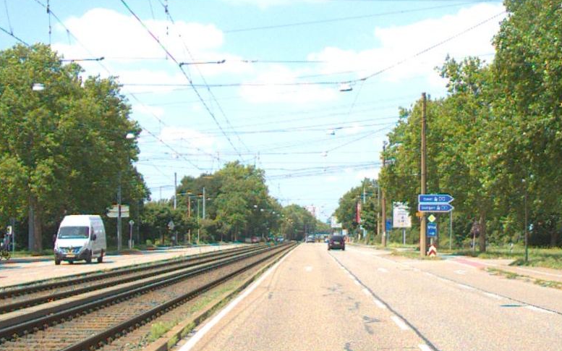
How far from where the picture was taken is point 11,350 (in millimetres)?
16050

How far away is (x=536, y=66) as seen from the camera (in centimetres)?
5126

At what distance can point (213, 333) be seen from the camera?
18014 mm

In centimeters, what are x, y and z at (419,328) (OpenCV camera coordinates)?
(236, 247, 1965)

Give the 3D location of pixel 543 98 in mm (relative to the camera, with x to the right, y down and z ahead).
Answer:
(11771, -3323, 52118)

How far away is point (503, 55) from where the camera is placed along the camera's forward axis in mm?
52813

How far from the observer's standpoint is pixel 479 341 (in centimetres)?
1760

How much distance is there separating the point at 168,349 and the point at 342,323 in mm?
6280

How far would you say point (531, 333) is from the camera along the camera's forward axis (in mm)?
18992

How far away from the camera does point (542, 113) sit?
54.3m

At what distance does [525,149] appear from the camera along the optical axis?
60.9 meters

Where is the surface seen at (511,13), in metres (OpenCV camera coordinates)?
(11.55, -7.71, 58.34)

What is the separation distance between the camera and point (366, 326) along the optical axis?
1990 cm
